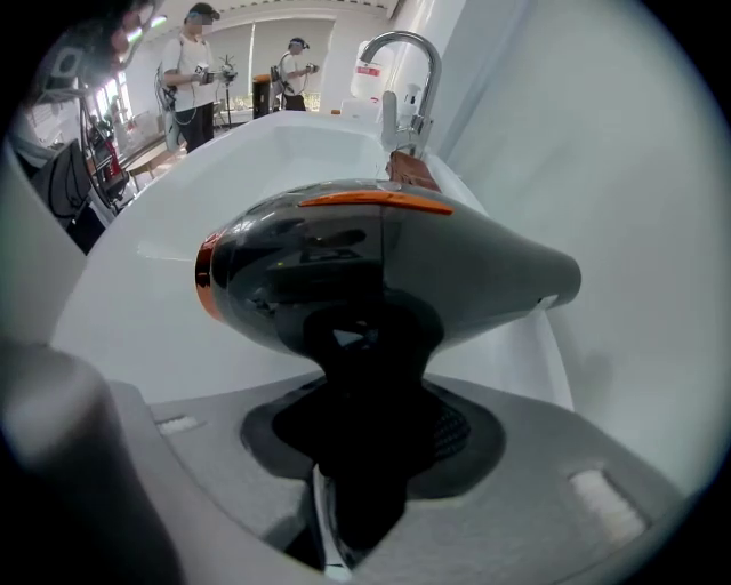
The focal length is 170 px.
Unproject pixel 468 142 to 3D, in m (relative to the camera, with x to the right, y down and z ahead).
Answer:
(0.303, -0.441, 0.387)

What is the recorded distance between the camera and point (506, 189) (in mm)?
289

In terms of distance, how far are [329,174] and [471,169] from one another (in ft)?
1.42

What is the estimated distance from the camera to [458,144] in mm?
431

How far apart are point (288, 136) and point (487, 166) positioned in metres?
0.62

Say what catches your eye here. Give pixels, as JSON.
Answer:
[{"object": "counter", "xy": [161, 320]}]

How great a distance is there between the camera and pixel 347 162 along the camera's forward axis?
53.9 cm

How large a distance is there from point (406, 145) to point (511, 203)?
9.81 inches

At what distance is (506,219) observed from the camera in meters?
0.30

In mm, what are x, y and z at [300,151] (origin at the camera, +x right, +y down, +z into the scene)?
(-243, -482, 494)

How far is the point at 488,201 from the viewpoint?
343 mm

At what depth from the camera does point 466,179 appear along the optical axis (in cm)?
41.3

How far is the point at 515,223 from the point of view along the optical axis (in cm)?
27.5

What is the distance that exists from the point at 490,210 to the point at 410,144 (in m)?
0.24

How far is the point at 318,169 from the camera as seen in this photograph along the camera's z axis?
494mm
